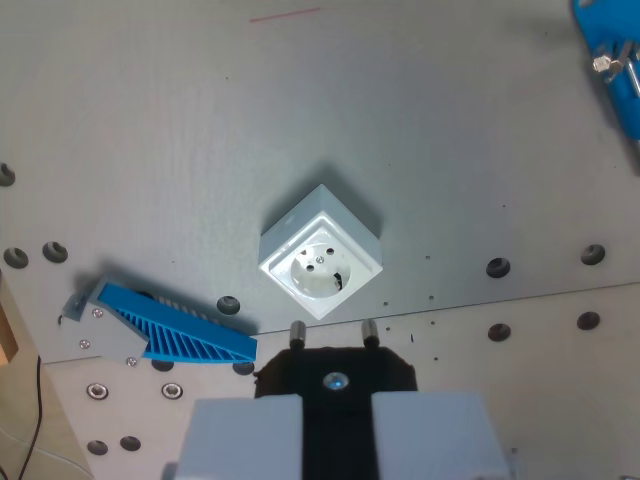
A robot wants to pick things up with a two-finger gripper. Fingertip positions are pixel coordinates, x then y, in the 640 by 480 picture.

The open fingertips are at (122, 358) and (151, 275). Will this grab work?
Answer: Yes

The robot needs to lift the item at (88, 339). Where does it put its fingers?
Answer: [[155, 364], [170, 280]]

